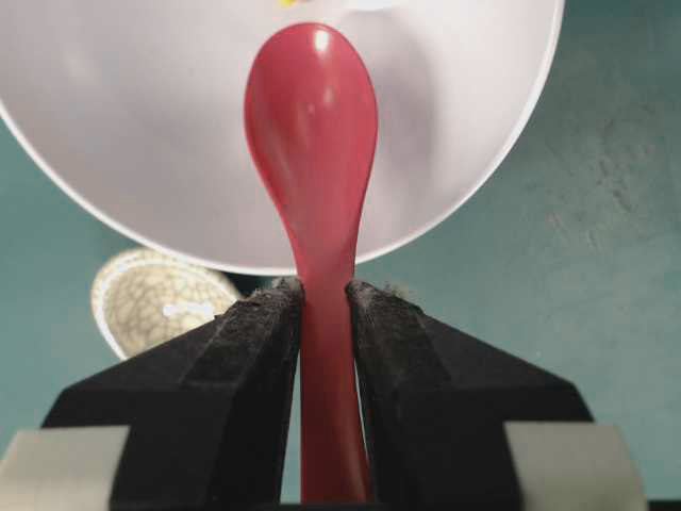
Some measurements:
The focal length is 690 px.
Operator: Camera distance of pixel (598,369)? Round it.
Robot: about 33 cm
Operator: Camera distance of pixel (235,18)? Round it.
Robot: about 24 cm
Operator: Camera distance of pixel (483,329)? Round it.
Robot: about 32 cm
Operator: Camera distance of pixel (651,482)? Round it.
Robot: about 37 cm
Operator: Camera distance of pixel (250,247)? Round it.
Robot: about 24 cm
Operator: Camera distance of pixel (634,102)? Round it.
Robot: about 26 cm
